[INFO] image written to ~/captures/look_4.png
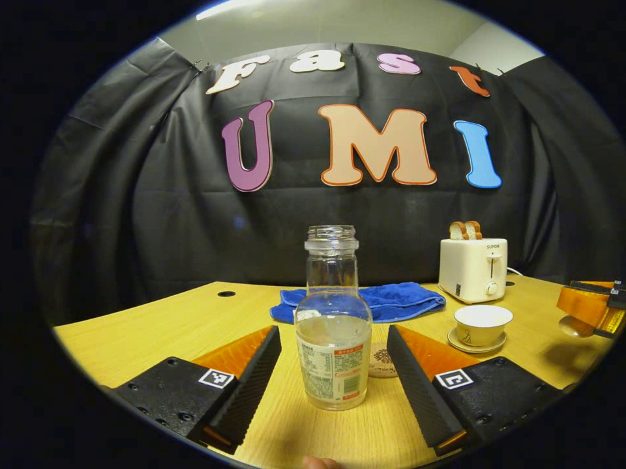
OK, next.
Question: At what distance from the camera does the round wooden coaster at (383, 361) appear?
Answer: roughly 206 millimeters

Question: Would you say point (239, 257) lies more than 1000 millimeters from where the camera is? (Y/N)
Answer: N

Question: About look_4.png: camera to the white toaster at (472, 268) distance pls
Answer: roughly 347 millimeters

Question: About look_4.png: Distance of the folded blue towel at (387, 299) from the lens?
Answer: roughly 379 millimeters

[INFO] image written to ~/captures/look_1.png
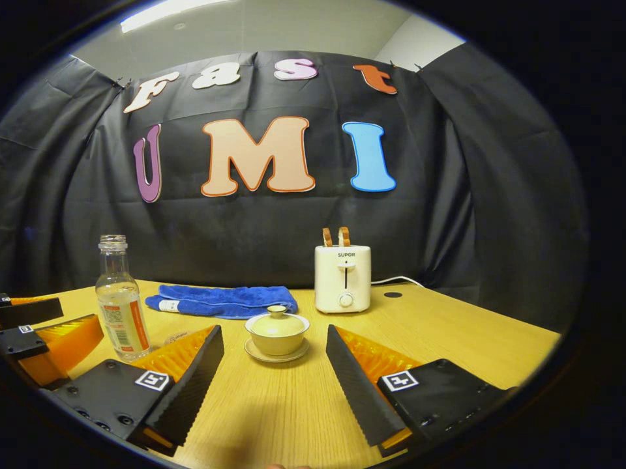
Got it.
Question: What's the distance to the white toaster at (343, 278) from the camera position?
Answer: roughly 432 millimeters

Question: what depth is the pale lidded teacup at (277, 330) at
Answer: roughly 234 millimeters

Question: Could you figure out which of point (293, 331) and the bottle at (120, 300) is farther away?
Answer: point (293, 331)

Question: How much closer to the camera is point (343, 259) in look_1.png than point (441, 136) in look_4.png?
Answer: 94 millimeters

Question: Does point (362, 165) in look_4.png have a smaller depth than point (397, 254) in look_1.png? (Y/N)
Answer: Y

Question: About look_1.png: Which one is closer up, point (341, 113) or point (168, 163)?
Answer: point (168, 163)

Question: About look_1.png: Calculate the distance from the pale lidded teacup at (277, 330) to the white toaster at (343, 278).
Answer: roughly 228 millimeters

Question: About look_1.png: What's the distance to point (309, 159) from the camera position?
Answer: roughly 637 millimeters

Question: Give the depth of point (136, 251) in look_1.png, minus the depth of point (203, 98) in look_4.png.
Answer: -103 millimeters

